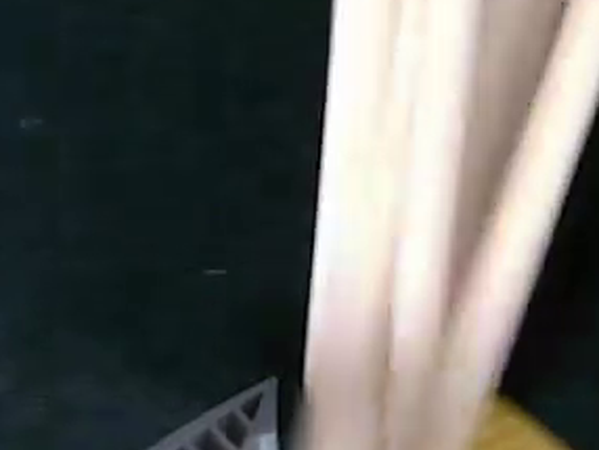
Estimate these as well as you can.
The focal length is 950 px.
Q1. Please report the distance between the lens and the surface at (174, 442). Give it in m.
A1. It's about 0.108 meters away.

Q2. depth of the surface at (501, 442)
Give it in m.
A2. Approximately 0.109 meters.

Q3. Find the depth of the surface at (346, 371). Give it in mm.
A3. 116 millimeters.

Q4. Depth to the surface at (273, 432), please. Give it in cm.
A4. The depth is 11.5 centimeters.

